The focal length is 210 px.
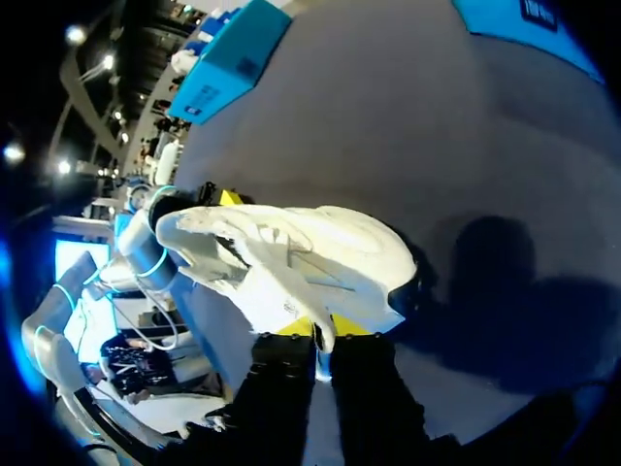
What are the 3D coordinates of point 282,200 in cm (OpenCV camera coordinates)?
(-4.9, -4.6, 23.6)

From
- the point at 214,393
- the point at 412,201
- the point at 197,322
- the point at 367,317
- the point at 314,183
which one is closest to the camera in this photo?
the point at 367,317

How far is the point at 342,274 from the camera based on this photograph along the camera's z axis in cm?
11.3

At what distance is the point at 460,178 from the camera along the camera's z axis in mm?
125

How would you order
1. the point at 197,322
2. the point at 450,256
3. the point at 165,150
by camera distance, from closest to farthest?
the point at 450,256 → the point at 197,322 → the point at 165,150

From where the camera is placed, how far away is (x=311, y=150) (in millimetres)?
215

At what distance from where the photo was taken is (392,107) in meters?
0.160

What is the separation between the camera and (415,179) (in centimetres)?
14.8

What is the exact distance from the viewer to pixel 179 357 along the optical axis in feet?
3.596

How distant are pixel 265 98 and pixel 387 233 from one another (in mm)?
336

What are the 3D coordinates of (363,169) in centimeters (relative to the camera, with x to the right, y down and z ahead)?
(3.6, -6.3, 17.6)

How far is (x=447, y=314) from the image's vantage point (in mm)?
125

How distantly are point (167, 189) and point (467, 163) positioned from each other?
49.6 centimetres

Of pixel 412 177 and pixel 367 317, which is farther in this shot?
pixel 412 177

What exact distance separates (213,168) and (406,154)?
39.8cm

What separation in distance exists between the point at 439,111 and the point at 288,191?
182 millimetres

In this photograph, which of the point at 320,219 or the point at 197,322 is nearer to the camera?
the point at 320,219

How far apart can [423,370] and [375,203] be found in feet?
0.489

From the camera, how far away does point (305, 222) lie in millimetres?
123

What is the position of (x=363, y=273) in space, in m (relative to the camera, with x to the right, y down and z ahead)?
(0.022, 0.019, 0.110)

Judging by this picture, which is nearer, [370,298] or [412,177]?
[370,298]

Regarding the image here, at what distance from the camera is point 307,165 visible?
8.56 inches

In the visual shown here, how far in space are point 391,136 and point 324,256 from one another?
0.127 m
